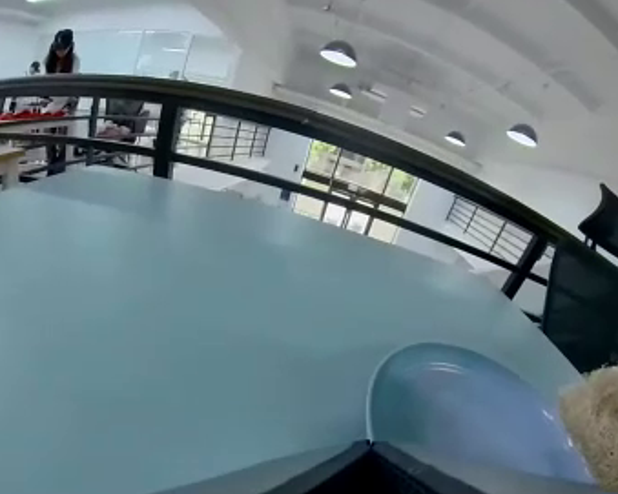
does the spot at (378, 112) exceed 300cm in distance from the camera
Options: No | Yes
Yes
Tell me the distance from the camera to the spot at (414, 93).
Options: 562cm | 820cm
562cm
Let me know the depth of the spot at (507, 429).
Options: 35cm | 18cm | 25cm
18cm
Which is the closer of the two, the spot at (602, 471) or the spot at (354, 356)?
Options: the spot at (354, 356) | the spot at (602, 471)
the spot at (602, 471)
Distance of the spot at (414, 93) relative to the spot at (354, 356)?
Options: 682cm | 1169cm
682cm
